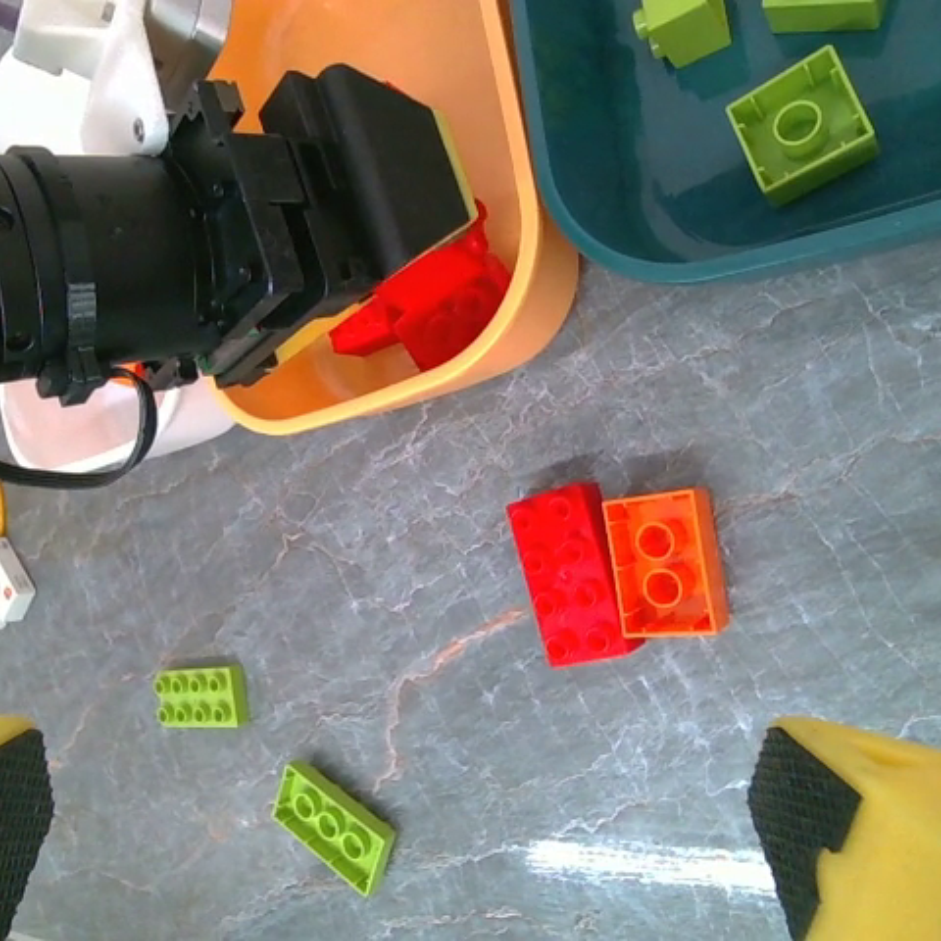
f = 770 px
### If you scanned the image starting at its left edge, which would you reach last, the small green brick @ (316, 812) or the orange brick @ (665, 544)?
The orange brick.

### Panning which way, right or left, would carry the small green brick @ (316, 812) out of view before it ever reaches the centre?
Right.

